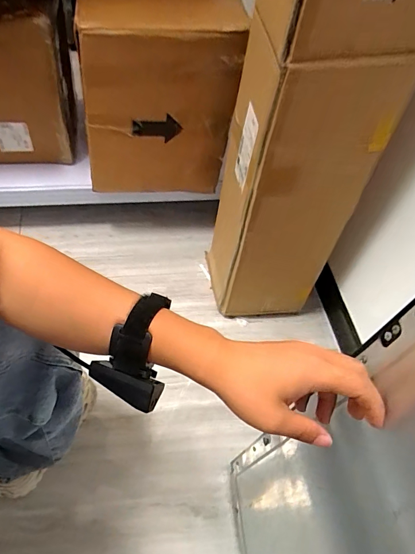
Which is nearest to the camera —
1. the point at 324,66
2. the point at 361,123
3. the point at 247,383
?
the point at 247,383

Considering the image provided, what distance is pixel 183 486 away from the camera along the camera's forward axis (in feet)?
2.255

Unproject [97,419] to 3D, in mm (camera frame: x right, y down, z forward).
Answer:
(-234, 303, 734)

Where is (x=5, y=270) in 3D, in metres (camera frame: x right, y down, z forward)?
(-0.170, -0.005, 0.298)

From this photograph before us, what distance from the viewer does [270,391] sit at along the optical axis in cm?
28.8

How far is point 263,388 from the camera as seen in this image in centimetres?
28.9

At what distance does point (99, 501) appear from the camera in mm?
646

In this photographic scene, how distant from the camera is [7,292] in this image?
301 millimetres

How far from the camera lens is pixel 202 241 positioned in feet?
3.663

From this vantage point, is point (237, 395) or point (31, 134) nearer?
point (237, 395)

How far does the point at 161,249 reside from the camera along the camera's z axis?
1094mm

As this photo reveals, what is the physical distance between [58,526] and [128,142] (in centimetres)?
78.7

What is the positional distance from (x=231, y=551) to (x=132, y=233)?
0.821 m

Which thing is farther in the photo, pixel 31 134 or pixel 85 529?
pixel 31 134

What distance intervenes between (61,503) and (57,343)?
496 mm

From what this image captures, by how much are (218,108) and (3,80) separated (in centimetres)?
46.3

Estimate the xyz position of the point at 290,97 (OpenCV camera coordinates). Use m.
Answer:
(0.102, -0.230, 0.580)

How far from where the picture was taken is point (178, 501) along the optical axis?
0.670m

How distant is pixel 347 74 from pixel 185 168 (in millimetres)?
437

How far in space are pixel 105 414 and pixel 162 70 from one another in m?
0.678

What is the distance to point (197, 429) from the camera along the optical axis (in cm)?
76.3

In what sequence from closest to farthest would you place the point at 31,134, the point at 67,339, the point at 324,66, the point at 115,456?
the point at 67,339
the point at 324,66
the point at 115,456
the point at 31,134

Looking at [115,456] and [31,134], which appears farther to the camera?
[31,134]
